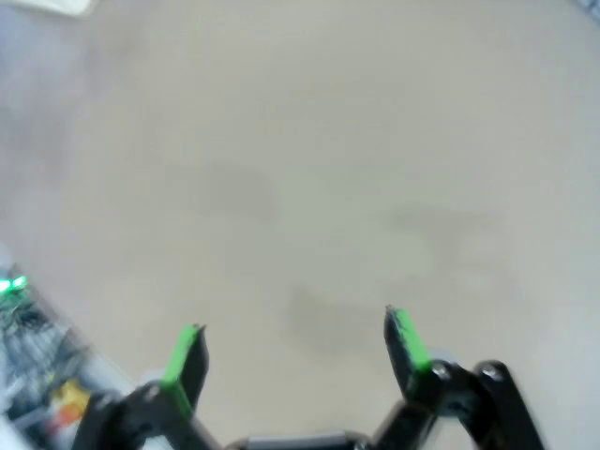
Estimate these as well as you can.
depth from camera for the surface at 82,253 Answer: 337mm
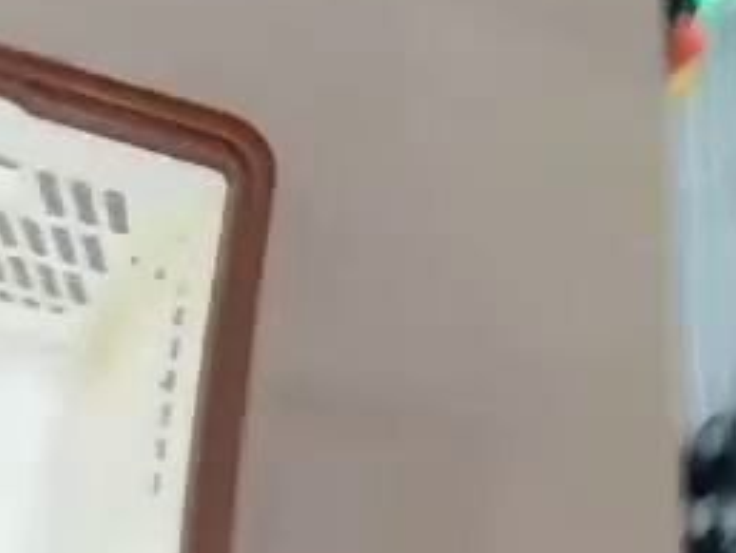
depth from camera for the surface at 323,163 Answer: 566mm
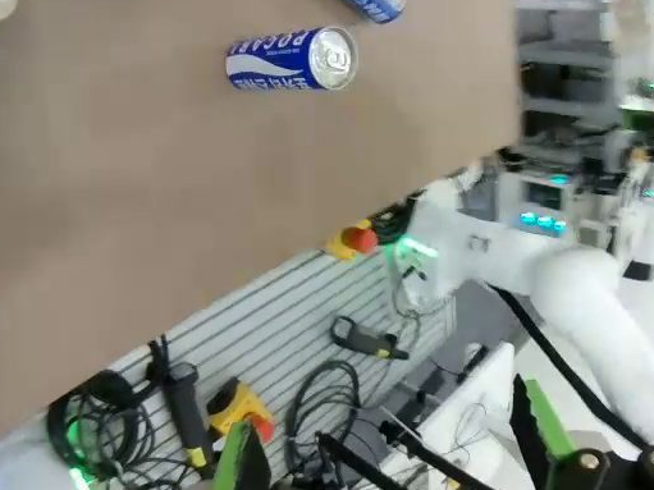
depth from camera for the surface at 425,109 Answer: 643mm
